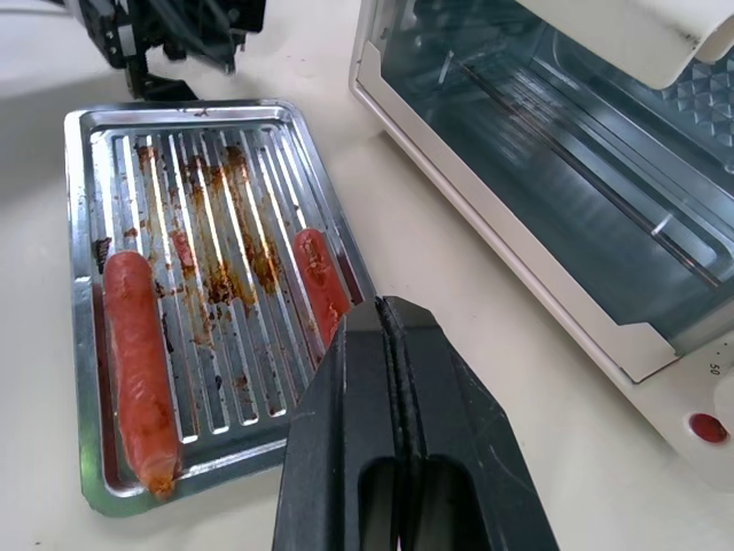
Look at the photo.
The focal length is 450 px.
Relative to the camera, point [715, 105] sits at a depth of 30.1 centimeters.
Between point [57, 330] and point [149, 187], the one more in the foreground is point [57, 330].
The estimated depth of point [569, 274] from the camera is 23.9 centimeters.
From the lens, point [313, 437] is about 6.2 centimeters away.
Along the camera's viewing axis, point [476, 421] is 6.4 centimeters out.
